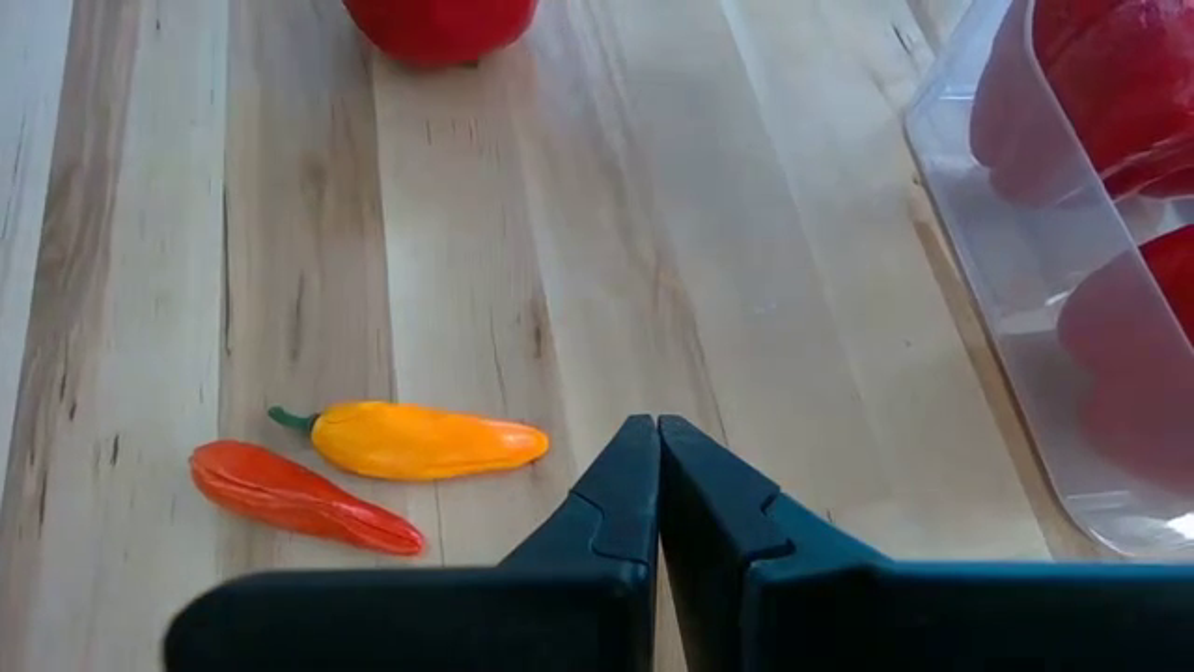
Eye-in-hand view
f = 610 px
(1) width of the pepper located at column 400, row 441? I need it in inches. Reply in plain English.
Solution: From the image, the width of the pepper located at column 400, row 441 is estimated at 0.7 in.
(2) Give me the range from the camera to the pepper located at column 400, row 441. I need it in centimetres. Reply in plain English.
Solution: The camera is separated from the pepper located at column 400, row 441 by 14.8 cm.
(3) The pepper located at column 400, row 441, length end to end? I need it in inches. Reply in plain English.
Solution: The estimated length of the pepper located at column 400, row 441 is 2.3 in.
